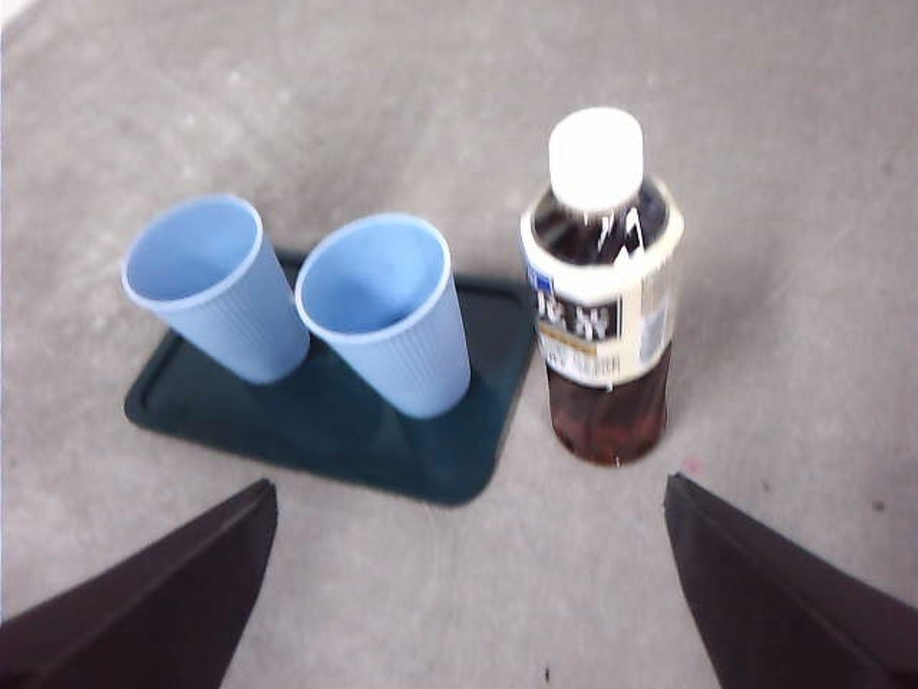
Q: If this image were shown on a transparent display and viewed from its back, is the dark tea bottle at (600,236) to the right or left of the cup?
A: Left.
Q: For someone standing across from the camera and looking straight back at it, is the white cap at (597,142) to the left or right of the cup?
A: Left.
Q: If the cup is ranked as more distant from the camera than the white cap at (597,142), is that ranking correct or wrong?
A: Correct.
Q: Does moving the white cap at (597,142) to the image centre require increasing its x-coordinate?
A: No.
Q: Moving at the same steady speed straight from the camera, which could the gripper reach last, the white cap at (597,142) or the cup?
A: The cup.
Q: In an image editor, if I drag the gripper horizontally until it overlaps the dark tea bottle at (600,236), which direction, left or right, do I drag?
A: Right.
